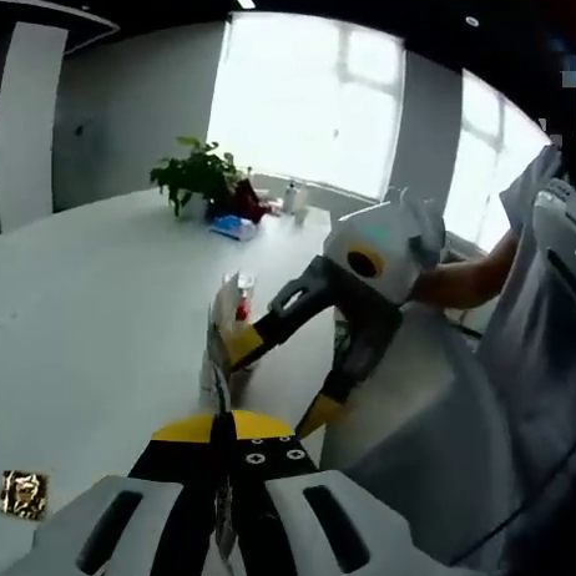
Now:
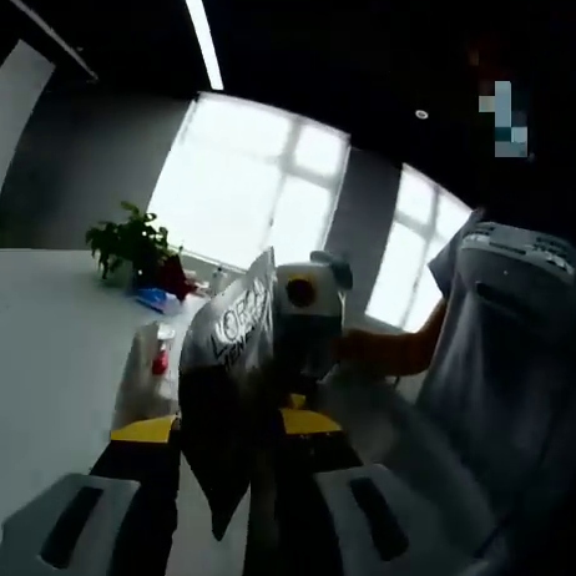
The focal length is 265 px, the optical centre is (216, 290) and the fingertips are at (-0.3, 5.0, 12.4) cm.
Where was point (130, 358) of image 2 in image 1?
[212, 314]
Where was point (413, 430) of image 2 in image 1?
[469, 379]
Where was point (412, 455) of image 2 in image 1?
[461, 407]
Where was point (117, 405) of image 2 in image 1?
[205, 355]
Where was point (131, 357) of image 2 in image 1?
[213, 313]
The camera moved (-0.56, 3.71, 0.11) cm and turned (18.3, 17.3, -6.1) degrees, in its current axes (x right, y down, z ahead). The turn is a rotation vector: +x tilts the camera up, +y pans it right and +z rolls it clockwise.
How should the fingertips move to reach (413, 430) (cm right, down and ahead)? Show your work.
Same point in image 1: (469, 379)
Lens distortion: too large to triangulate
Depth by eye ≈ 19.4 cm
Right of the camera ≈ 21.2 cm
Down from the camera ≈ 15.1 cm
Offset = (right, down, depth) − fingertips = (21.2, 15.1, 19.4) − (-0.3, 5.0, 12.4) = (21.5, 10.1, 7.0) cm
Would closing now pinch that exact spot? no
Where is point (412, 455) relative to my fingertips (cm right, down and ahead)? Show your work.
Same point in image 1: (461, 407)
Lens distortion: noticeable, but triangulation still works here
Corrected for the turn = (461, 407) rotated by (-18.3, -17.3, 6.1) degrees = (358, 511)
Parallax in y = 511 − 455 = 56 px
Pixels from centre = 511 − 290 = 221 px
Depth = (focal length × move down − pixels from centre × move ahead) ÷ parallax = (265 × 3.71 − 221 × 0.11) ÷ 56 = (983.15 − 24.31) ÷ 56 = 958.84 ÷ 56 = 17.1 cm
Right of the camera ≈ 19.8 cm
Down from the camera ≈ 16.8 cm
Offset = (right, down, depth) − fingertips = (19.8, 16.8, 17.1) − (-0.3, 5.0, 12.4) = (20.1, 11.8, 4.7) cm
Would closing now pinch that exact spot? no
